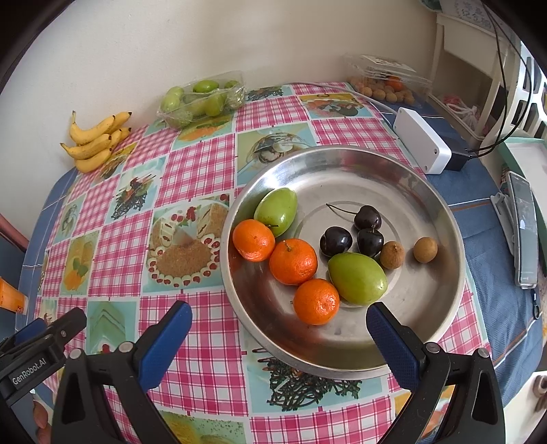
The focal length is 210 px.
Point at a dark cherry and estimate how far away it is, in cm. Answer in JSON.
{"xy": [337, 239], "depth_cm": 17.9}
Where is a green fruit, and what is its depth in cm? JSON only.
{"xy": [358, 278], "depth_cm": 15.3}
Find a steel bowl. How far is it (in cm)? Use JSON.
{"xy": [348, 178], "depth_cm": 23.4}
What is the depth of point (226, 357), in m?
0.166
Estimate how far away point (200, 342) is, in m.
0.175
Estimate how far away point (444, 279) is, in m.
0.154
